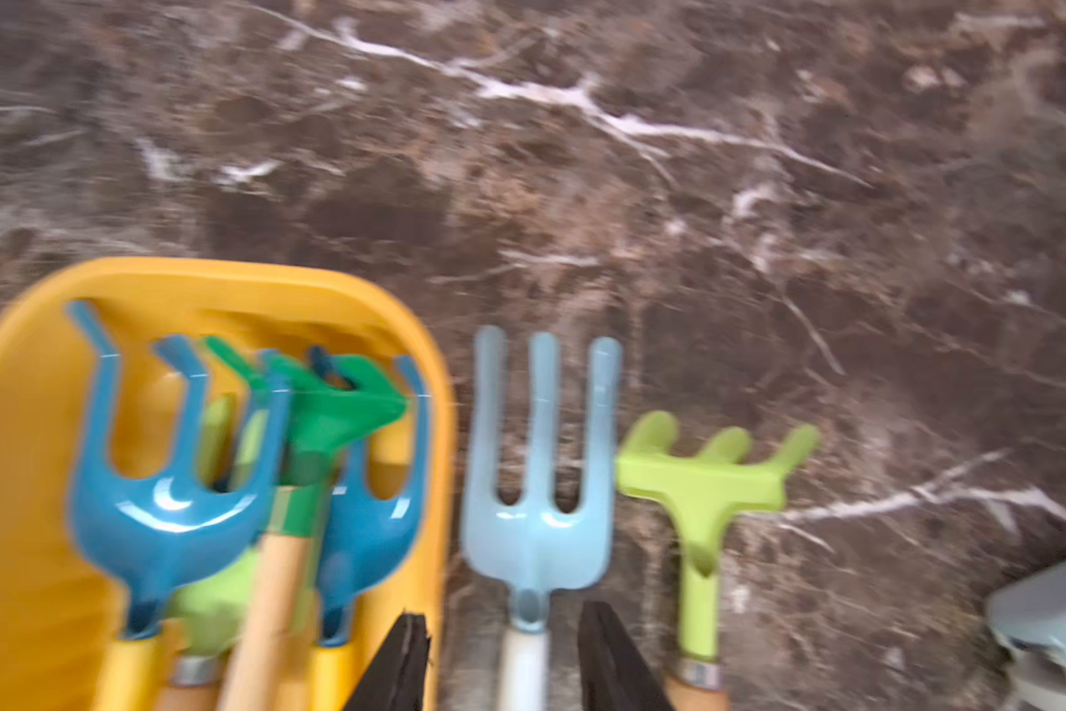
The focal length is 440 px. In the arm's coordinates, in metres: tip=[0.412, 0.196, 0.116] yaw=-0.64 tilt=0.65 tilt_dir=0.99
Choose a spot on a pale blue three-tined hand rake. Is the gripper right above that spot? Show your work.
Pale blue three-tined hand rake: at (537, 532)
Going straight down, the gripper lands at: (501, 560)
Offset right in the picture ~ 0.014 m
Offset up in the picture ~ 0.011 m
Picture right, in the arm's axes = (cos(yaw), sin(yaw)) = (cos(-0.64), sin(-0.64)) = (0.802, -0.597)
Picture up, in the arm's axes = (-sin(yaw), cos(yaw)) = (0.597, 0.802)
Move = offset right * picture right + offset up * picture up = 0.014 * (0.802, -0.597) + 0.011 * (0.597, 0.802) = (0.018, 0.000) m
New position = tip + move = (0.412, 0.196) + (0.018, 0.000) = (0.430, 0.196) m
Distance to move = sqrt(0.018**2 + 0.000**2) = 0.018 m
Lined up (within 0.02 m)? 0.018 < 0.02, so yes
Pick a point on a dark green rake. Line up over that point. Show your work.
Dark green rake: at (339, 411)
Going straight down, the gripper lands at: (501, 560)
Offset right in the picture ~ -0.069 m
Offset up in the picture ~ 0.057 m
Picture right, in the arm's axes = (cos(yaw), sin(yaw)) = (cos(-0.64), sin(-0.64)) = (0.802, -0.597)
Picture up, in the arm's axes = (-sin(yaw), cos(yaw)) = (0.597, 0.802)
Move = offset right * picture right + offset up * picture up = -0.069 * (0.802, -0.597) + 0.057 * (0.597, 0.802) = (-0.021, 0.087) m
New position = tip + move = (0.412, 0.196) + (-0.021, 0.087) = (0.391, 0.283) m
Distance to move = sqrt((-0.021)**2 + 0.087**2) = 0.089 m
Lined up already (within 0.02 m)? 0.089 >= 0.02, so no
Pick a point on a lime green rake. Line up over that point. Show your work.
Lime green rake: at (706, 477)
Going straight down, the gripper lands at: (501, 560)
Offset right in the picture ~ 0.089 m
Offset up in the picture ~ 0.033 m
Picture right, in the arm's axes = (cos(yaw), sin(yaw)) = (cos(-0.64), sin(-0.64)) = (0.802, -0.597)
Picture up, in the arm's axes = (-sin(yaw), cos(yaw)) = (0.597, 0.802)
Move = offset right * picture right + offset up * picture up = 0.089 * (0.802, -0.597) + 0.033 * (0.597, 0.802) = (0.091, -0.027) m
New position = tip + move = (0.412, 0.196) + (0.091, -0.027) = (0.503, 0.169) m
Distance to move = sqrt(0.091**2 + (-0.027)**2) = 0.095 m
Lined up already (within 0.02 m)? 0.095 >= 0.02, so no
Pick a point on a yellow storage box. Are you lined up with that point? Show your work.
Yellow storage box: at (8, 418)
Going straight down, the gripper lands at: (501, 560)
Offset right in the picture ~ -0.174 m
Offset up in the picture ~ 0.049 m
Picture right, in the arm's axes = (cos(yaw), sin(yaw)) = (cos(-0.64), sin(-0.64)) = (0.802, -0.597)
Picture up, in the arm's axes = (-sin(yaw), cos(yaw)) = (0.597, 0.802)
Move = offset right * picture right + offset up * picture up = -0.174 * (0.802, -0.597) + 0.049 * (0.597, 0.802) = (-0.110, 0.143) m
New position = tip + move = (0.412, 0.196) + (-0.110, 0.143) = (0.302, 0.339) m
Distance to move = sqrt((-0.110)**2 + 0.143**2) = 0.180 m
Lined up (within 0.02 m)? 0.180 >= 0.02, so no
